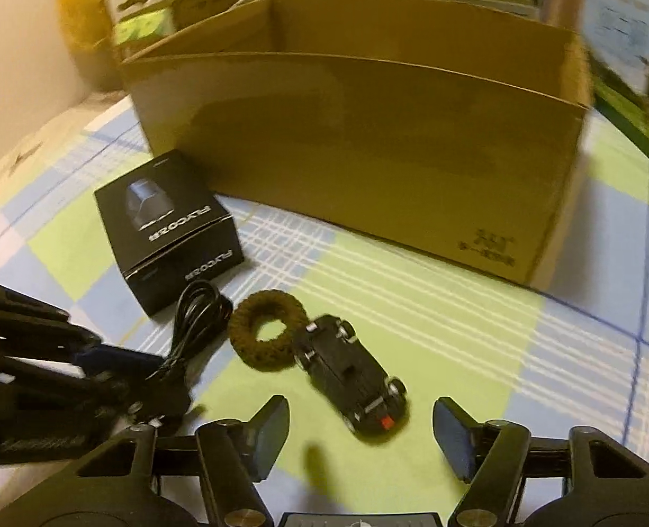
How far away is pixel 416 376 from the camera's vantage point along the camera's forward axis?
7.94 inches

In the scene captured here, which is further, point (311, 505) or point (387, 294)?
point (387, 294)

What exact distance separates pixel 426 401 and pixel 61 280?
0.300 metres

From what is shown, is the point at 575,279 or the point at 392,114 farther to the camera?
the point at 575,279

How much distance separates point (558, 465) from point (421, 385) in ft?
0.421

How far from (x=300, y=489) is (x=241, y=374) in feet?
0.240

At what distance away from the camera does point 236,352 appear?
0.223m

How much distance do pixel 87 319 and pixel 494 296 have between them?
0.283 metres

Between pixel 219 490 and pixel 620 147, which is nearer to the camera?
pixel 219 490

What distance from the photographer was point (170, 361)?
0.200 metres

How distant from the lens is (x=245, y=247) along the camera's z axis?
283mm

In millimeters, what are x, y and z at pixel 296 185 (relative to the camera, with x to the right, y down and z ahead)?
(-20, -55, 276)

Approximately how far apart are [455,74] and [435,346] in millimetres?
145

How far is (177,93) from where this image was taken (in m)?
0.262

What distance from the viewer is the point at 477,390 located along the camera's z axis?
0.627 ft

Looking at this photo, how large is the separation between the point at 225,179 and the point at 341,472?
0.775ft

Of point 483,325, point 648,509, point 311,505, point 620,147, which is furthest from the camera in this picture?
point 620,147

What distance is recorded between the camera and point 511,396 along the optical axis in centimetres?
18.6

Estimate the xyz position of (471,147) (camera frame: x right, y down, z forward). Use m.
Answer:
(0.073, -0.061, 0.186)

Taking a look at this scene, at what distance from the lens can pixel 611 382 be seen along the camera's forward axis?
0.590ft

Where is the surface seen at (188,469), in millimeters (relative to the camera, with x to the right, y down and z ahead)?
(-34, 48, 82)

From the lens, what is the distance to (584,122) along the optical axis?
0.473 feet

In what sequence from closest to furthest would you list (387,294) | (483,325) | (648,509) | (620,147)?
(648,509), (483,325), (387,294), (620,147)
